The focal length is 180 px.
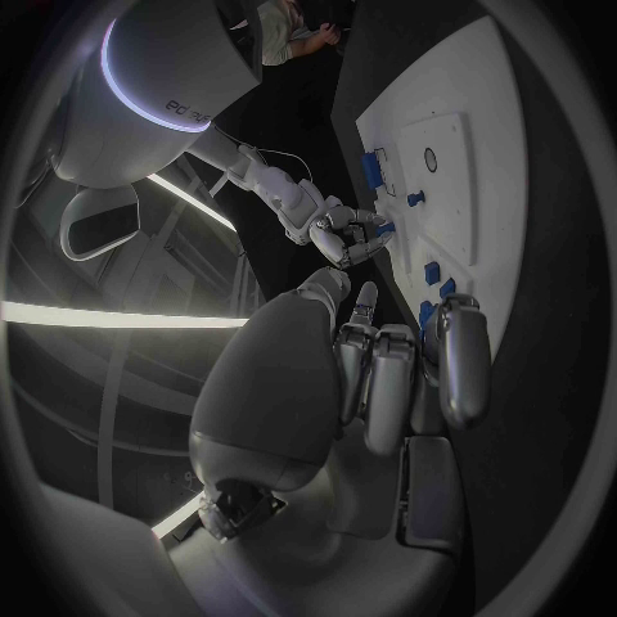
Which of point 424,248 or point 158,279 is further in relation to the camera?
point 158,279

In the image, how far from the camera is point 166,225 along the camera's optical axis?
6.981ft

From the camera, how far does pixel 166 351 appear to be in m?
2.045

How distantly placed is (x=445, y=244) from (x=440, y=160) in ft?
0.249

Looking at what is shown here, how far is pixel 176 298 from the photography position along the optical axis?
2.432 m

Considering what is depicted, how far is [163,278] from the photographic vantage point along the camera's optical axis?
7.245ft

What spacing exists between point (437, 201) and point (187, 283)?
3498 millimetres

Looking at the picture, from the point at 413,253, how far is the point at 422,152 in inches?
6.32

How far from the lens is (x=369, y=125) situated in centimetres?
23.5

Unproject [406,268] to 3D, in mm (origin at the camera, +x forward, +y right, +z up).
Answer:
(299, 181, 63)

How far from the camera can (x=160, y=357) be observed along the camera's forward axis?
1913 mm

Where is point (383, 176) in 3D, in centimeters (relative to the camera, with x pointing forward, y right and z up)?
(25.7, 12.7, 18.6)

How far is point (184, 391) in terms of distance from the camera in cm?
221.5

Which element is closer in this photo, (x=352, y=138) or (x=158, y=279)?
(x=352, y=138)

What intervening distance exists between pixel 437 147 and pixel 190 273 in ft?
11.826

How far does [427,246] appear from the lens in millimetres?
192

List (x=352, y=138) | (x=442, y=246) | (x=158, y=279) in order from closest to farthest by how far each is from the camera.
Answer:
1. (x=442, y=246)
2. (x=352, y=138)
3. (x=158, y=279)

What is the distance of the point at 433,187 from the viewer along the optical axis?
0.443ft

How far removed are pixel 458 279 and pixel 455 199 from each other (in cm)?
6.9

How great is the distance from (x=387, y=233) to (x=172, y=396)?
2757 mm

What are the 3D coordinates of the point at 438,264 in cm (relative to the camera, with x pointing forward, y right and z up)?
(17.8, 15.7, 4.4)

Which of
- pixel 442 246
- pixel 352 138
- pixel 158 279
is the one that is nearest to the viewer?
pixel 442 246
